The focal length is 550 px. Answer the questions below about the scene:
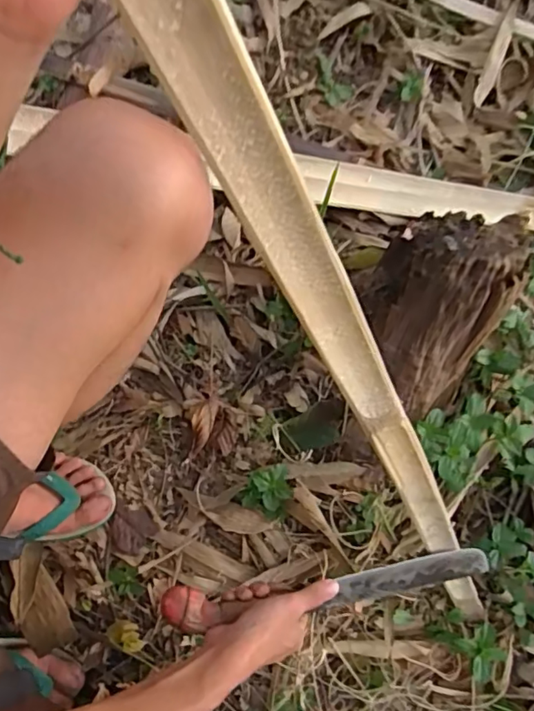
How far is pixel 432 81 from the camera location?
1.023 m

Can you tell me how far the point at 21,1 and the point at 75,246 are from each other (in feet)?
0.516

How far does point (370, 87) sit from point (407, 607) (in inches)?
30.77

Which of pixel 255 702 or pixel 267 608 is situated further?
pixel 255 702

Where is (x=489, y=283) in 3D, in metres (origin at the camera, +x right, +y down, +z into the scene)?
(0.206, -0.056, 0.573)

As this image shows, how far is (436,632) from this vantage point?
0.652 metres

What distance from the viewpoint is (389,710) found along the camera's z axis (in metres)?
0.614

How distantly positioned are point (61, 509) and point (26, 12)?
528mm

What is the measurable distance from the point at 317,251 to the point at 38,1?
15.5 centimetres

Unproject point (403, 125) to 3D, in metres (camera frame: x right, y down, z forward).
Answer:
(0.198, -0.330, 0.963)

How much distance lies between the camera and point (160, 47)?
0.228 m

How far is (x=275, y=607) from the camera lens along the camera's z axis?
0.465m

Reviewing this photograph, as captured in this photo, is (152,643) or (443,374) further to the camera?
(443,374)

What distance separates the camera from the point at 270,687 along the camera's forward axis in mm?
589

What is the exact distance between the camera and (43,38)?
0.211 m

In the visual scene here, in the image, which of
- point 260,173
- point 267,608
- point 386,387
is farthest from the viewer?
point 267,608

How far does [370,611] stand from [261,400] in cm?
30.1

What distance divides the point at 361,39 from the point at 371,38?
15 millimetres

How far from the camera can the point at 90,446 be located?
2.241 ft

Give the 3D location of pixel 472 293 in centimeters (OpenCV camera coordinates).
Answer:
(19.3, -4.8, 57.9)

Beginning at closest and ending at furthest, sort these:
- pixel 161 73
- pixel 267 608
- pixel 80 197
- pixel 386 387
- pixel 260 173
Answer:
pixel 161 73
pixel 260 173
pixel 80 197
pixel 386 387
pixel 267 608

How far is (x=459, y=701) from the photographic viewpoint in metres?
0.630

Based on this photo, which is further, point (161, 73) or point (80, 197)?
point (80, 197)
